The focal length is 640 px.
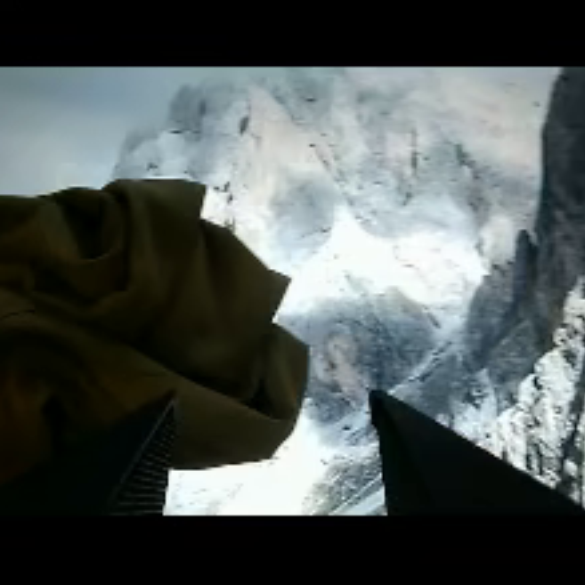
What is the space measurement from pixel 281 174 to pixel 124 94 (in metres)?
0.140

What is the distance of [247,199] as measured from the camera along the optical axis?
0.459 meters

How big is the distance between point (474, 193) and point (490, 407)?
0.143 metres

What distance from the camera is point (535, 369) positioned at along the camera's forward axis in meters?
0.413

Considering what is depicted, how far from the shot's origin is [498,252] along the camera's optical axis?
1.411ft

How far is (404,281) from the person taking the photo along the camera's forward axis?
1.427 ft

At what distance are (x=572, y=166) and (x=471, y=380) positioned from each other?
0.519 feet

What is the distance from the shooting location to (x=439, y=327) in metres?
0.427

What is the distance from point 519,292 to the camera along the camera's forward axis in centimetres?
42.5

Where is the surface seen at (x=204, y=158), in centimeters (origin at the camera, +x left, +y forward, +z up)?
(6.3, 46.2, 9.6)

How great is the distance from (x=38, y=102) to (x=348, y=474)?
358 mm

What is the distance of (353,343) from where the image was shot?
432 millimetres

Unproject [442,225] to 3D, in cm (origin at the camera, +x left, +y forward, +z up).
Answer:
(-10.1, 43.7, 4.5)

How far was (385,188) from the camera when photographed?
44.6cm

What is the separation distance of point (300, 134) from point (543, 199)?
17.1 cm

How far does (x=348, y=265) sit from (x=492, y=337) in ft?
0.346

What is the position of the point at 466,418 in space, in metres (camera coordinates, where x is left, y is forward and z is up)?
(-0.111, 0.414, -0.081)

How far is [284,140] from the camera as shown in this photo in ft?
1.505
